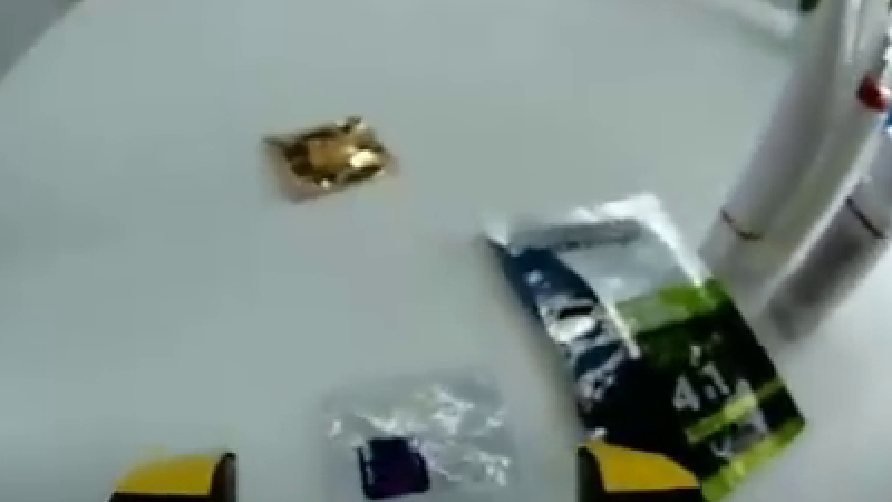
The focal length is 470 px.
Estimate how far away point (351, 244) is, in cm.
21.7
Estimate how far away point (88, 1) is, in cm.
53.8
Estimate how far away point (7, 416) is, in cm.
14.4
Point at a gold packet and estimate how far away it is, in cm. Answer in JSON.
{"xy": [324, 159], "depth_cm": 25.9}
